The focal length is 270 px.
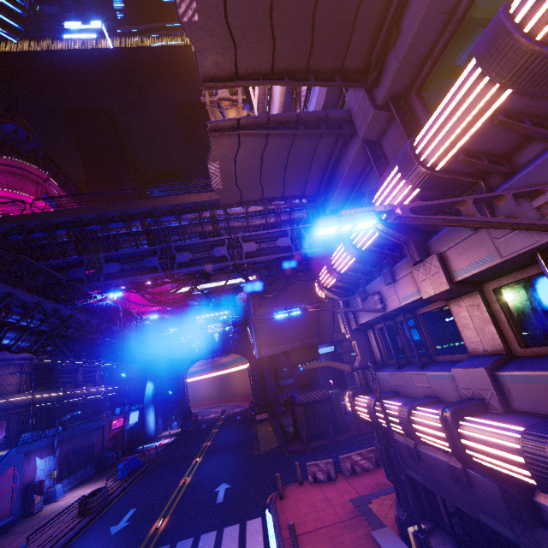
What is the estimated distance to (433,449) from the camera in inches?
277

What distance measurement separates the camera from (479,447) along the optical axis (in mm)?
4344

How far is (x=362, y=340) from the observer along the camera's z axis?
10.3 metres

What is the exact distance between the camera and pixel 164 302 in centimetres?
1992

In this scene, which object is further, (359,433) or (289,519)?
(359,433)

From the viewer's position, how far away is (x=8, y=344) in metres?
15.4

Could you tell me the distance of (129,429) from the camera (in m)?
39.1

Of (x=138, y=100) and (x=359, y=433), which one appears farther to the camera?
(x=138, y=100)

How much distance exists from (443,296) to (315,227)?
4297mm

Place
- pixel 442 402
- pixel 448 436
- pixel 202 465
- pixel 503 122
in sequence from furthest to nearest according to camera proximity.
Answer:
pixel 202 465 → pixel 442 402 → pixel 448 436 → pixel 503 122

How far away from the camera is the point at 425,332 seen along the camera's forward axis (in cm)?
734

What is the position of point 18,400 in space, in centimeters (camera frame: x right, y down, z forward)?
(-2514, 1242, 2695)

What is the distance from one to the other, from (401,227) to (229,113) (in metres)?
18.7

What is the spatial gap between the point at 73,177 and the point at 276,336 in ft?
279

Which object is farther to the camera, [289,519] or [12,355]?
[12,355]

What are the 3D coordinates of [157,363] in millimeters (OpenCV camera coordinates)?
(-17182, 13154, 40281)

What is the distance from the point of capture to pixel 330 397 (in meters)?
25.3

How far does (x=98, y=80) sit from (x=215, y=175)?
71.3 meters

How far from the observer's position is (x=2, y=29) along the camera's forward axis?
260 ft

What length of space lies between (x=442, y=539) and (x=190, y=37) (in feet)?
45.8

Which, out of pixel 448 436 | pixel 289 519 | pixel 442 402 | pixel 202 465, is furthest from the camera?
pixel 202 465

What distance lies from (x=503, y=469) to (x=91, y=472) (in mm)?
35497

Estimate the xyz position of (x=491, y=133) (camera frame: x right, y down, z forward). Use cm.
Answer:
(305, -197, 383)
